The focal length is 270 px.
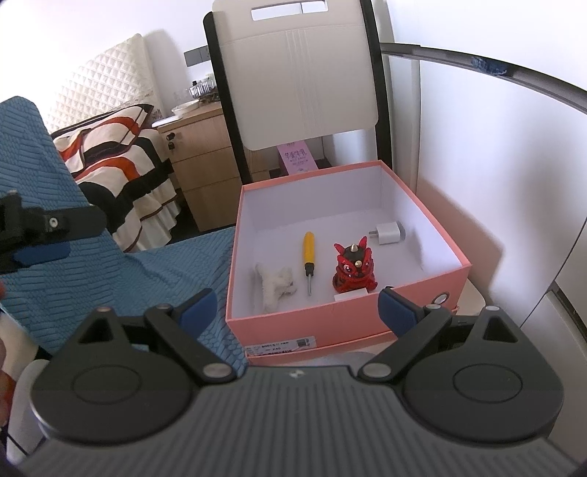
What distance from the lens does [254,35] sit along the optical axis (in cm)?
41.6

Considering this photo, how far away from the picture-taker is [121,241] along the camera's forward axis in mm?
667

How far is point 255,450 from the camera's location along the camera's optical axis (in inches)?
1.33

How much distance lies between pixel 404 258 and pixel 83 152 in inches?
48.49

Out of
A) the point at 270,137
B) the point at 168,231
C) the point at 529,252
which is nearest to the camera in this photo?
the point at 529,252

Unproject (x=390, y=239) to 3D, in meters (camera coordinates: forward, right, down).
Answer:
(0.500, 0.173, 0.021)

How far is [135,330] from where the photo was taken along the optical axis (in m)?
0.076

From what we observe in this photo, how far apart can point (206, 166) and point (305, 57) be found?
762 millimetres

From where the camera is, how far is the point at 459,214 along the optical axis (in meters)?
0.418

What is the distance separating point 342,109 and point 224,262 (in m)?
0.404

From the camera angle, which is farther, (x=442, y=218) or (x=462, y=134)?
(x=442, y=218)

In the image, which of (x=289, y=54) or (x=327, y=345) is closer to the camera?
(x=327, y=345)

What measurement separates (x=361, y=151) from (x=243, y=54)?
588 mm

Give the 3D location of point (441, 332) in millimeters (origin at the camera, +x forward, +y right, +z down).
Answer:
(72, 44, 32)

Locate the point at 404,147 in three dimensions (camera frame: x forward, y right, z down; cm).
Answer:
(53.0, 22.4, -17.3)

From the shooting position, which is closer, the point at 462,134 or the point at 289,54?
the point at 462,134

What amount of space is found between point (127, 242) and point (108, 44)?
46.73 inches

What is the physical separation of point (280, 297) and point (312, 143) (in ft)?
4.200

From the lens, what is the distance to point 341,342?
34.5 cm

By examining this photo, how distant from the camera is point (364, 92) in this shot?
0.510 meters

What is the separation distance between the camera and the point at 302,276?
0.487 metres

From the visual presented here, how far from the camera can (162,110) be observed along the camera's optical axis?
3.949ft

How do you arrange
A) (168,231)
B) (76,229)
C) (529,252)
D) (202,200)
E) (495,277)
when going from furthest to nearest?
(202,200) > (168,231) > (495,277) > (529,252) > (76,229)
